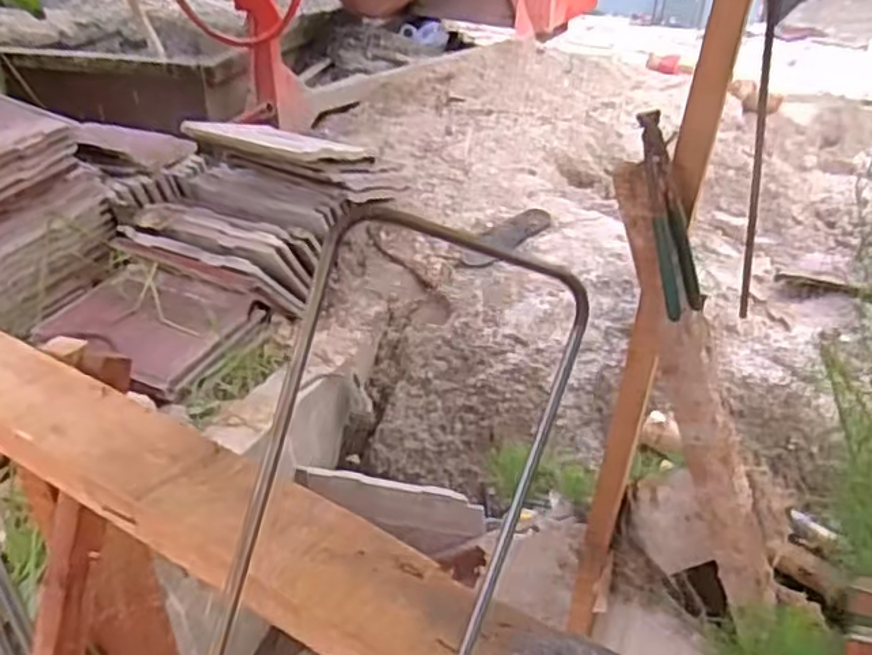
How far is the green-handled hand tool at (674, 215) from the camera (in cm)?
89.1
